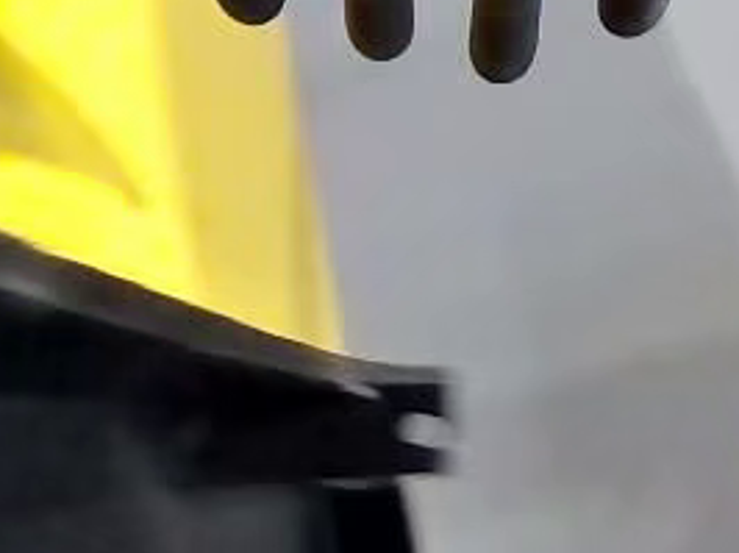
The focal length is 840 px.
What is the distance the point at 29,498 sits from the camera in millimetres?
77

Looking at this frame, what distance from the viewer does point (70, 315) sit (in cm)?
7.8

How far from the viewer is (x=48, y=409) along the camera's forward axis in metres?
0.079

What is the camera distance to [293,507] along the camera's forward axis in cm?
11.1

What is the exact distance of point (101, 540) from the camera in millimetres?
94

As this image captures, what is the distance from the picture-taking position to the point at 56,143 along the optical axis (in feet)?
0.390

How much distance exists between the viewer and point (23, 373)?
78 mm

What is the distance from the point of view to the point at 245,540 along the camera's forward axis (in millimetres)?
107
